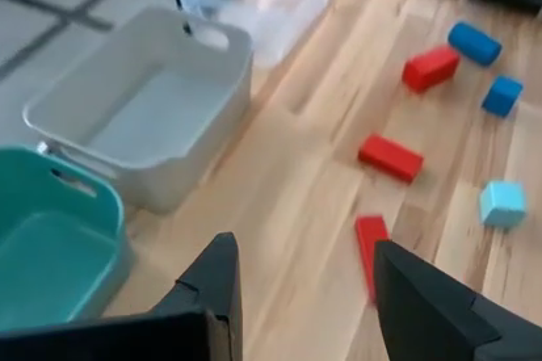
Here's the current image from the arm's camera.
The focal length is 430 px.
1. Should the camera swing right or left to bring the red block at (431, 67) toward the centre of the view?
right
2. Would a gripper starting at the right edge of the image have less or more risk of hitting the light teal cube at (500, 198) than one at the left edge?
more
